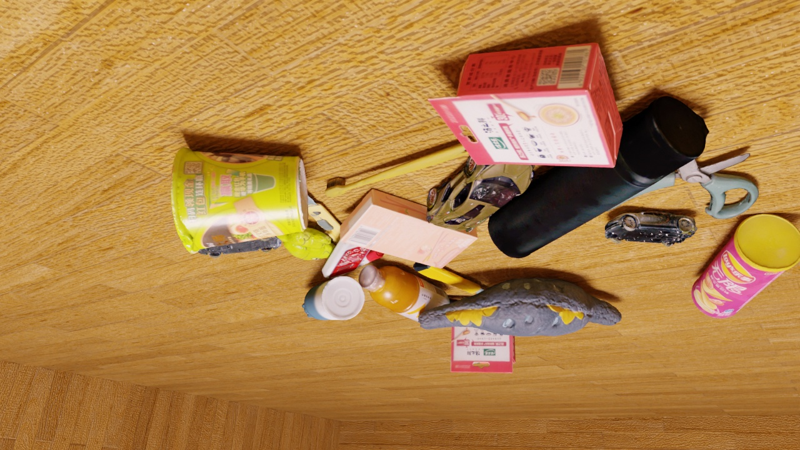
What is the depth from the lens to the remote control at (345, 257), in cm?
80.3
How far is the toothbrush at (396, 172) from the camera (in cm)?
61.2
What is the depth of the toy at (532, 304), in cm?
90.4
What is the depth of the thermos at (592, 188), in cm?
57.8
